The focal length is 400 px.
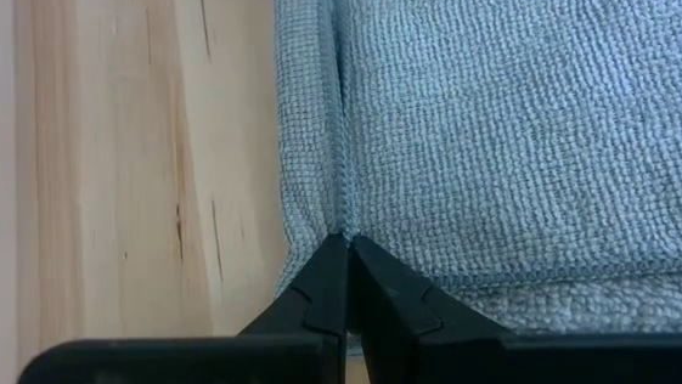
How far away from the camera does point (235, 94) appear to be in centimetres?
13.5

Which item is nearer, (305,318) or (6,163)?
(305,318)

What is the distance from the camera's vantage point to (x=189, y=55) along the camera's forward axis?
142 millimetres

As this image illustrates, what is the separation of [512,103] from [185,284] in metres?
0.110

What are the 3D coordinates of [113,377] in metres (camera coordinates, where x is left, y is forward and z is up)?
(0.020, 0.034, -0.016)

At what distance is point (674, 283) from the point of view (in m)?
0.096

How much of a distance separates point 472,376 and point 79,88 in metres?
0.166

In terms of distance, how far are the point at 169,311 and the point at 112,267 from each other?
0.087ft

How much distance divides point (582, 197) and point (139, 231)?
0.430 ft

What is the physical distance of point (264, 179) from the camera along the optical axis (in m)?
0.125

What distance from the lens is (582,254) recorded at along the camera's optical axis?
0.099 m

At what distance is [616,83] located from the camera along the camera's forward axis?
0.353 feet

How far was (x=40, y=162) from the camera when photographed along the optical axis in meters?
0.142

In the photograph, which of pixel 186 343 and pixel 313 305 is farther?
pixel 313 305

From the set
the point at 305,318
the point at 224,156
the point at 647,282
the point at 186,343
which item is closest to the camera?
the point at 186,343

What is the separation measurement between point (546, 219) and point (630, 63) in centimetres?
4.8

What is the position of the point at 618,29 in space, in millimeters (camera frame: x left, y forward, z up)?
(-75, 111, 44)

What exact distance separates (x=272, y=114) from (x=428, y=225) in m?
0.062

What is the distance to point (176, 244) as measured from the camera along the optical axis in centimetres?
12.5

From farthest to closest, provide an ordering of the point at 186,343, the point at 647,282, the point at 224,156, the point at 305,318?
the point at 224,156 → the point at 647,282 → the point at 305,318 → the point at 186,343

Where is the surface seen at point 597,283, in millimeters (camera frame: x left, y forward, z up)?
(-62, 99, -22)

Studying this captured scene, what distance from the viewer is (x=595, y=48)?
11.1 cm
